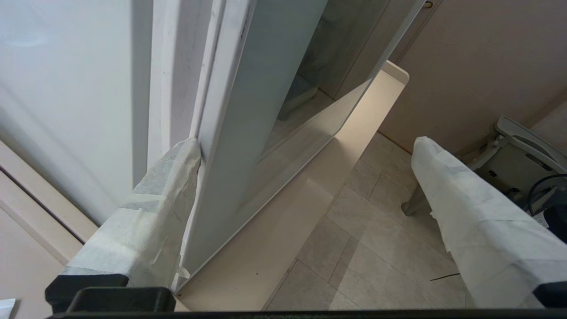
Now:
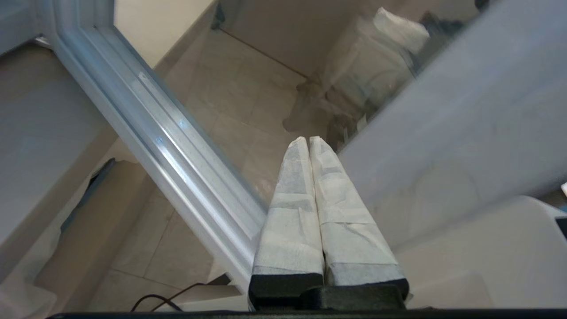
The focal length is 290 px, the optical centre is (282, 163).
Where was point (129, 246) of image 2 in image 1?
hidden
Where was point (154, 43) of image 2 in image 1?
[356, 128]
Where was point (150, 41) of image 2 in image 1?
[354, 127]
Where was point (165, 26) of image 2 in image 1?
[361, 116]
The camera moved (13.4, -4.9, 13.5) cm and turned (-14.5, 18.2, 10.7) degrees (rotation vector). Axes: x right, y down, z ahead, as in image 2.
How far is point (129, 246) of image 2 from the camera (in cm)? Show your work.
In image 1: hidden, so can't triangulate
Estimated depth ~ 107.8 cm
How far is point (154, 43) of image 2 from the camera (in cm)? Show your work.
In image 1: (356, 128)
Lens distortion: small
Corrected for the turn = (356, 128) rotated by (14.5, -18.2, -10.7) degrees = (249, 46)
Parallax in x = 249 - 154 = 95 px
Pixels from centre = 249 - 282 = -33 px
Depth = (focal length * move right - pixels from centre * move ahead) / parallax = (290 * 13.4 - (-33) * 13.5) / 95 = (3886 - (-445.5)) / 95 = 4331.5 / 95 = 45.6 cm
